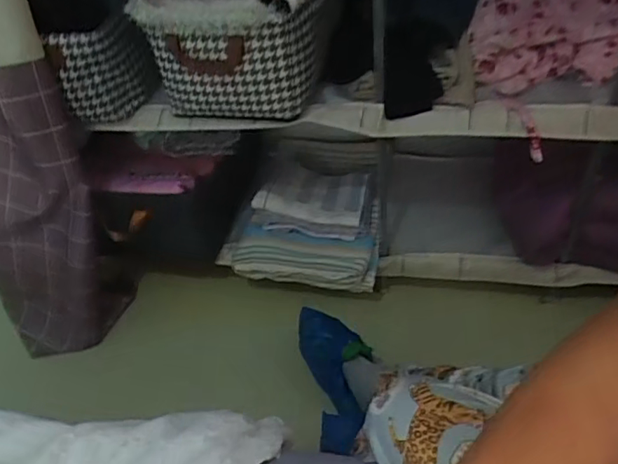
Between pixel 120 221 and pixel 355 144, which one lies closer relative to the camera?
pixel 120 221

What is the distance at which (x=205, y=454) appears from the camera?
1.889 feet

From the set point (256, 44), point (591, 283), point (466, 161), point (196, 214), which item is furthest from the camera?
point (466, 161)

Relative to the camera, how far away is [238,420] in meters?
0.63

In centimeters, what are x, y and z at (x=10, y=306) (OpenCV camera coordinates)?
(-69.6, 17.4, 127.5)

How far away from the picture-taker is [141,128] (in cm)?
107.8

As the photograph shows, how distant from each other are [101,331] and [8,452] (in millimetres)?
750

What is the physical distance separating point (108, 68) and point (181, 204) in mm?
365

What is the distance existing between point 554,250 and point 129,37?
97.7cm

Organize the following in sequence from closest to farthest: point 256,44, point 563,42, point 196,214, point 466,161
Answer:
1. point 256,44
2. point 563,42
3. point 196,214
4. point 466,161

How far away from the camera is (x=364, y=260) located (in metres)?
1.25

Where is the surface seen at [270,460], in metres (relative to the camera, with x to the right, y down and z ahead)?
(-0.042, 0.245, 0.587)

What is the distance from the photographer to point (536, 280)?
4.131 ft

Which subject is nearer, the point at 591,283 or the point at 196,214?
the point at 591,283

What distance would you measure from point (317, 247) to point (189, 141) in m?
0.38

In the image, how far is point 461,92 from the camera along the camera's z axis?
41.73 inches

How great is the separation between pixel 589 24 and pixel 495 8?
0.581ft

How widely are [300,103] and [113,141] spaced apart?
427mm

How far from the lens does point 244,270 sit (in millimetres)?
1303

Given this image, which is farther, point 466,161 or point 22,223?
point 466,161

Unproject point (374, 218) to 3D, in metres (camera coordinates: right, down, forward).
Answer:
(0.161, -0.034, 1.345)

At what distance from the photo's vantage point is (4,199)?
43.29 inches

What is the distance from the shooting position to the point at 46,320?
4.157 ft
